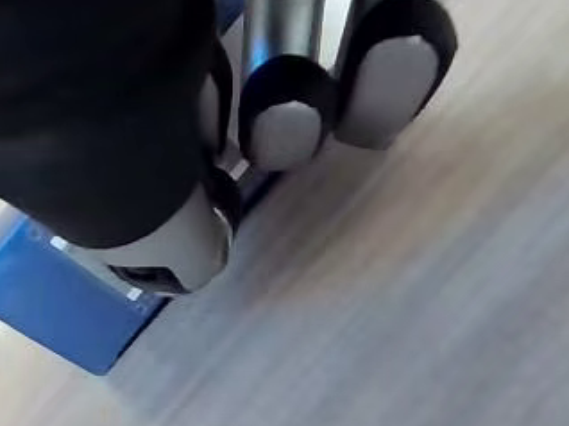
Pixel (552, 339) has a depth from the camera of 3.1 inches.
The camera is separated from pixel (269, 42) by 4.6 inches.
The distance from pixel (269, 42) to pixel (6, 169) is 2.7 inches.
The range from the camera to pixel (63, 97) is 2.4 inches.
In this image, the depth of pixel (564, 374) is roughly 2.9 inches.
